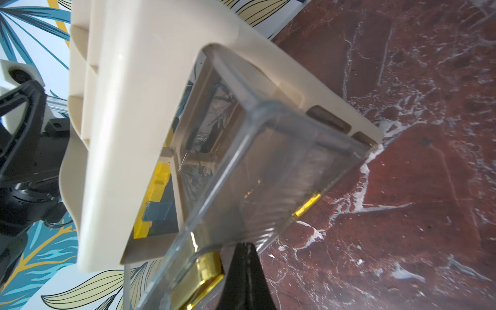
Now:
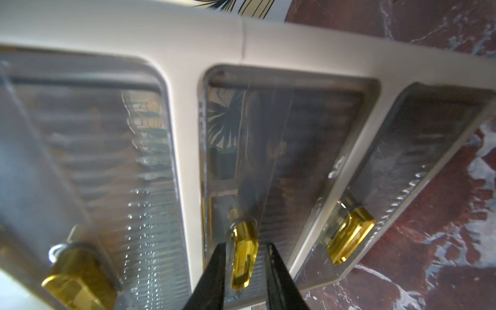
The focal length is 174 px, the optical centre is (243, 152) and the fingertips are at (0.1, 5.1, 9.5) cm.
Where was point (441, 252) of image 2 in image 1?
[339, 207]
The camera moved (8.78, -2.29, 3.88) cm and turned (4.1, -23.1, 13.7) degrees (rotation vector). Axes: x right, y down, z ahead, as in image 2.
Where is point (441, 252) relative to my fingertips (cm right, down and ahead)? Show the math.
Match in image 1: (339, 207)
Lens distortion: small
With the camera's turn undone = (339, 207) rotated by (-4.1, 23.1, -13.7) degrees = (491, 202)
Shift in x = 491 - 441 = 50 px
Pixels from centre = 491 - 243 = 248 px
Depth = (focal length * move right - pixels from centre * move ahead) / shift = (174 * 8.78 - 248 * 3.88) / 50 = (1527.72 - 962.24) / 50 = 565.48 / 50 = 11.3 cm
Right of the camera ~ 12.9 cm
Down from the camera ~ 6.0 cm
From the fingertips = (right, down, depth) - fingertips = (12.9, 6.0, 11.3) - (0.1, 5.1, 9.5) = (12.8, 0.9, 1.8) cm
Would closing now pinch that exact spot? no
